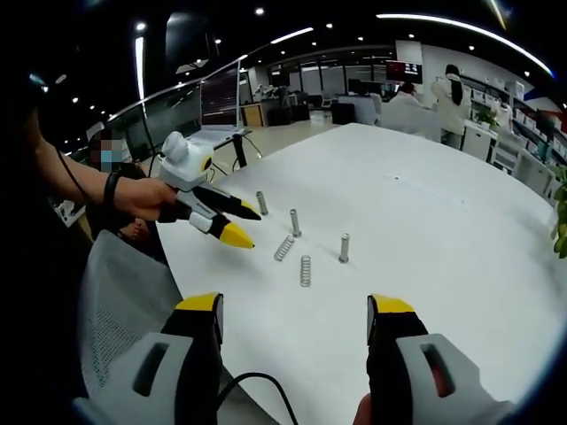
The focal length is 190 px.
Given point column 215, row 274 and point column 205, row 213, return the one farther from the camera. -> Point column 215, row 274
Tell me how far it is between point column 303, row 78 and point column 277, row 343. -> ~6.181 m
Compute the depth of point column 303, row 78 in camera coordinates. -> ~4.563 m
